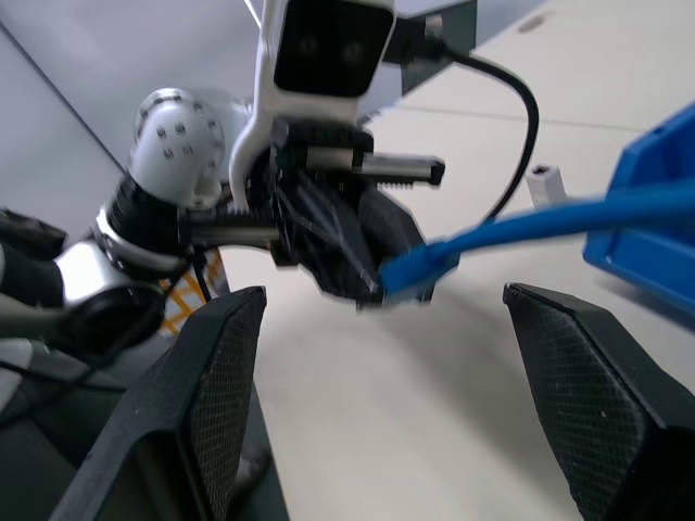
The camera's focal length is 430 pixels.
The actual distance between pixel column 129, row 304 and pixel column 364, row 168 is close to 199 mm.
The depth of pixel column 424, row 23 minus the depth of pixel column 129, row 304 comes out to -124 mm.
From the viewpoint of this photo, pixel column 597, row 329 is 71 mm away.
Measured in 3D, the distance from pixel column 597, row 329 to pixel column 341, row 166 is 123 mm.
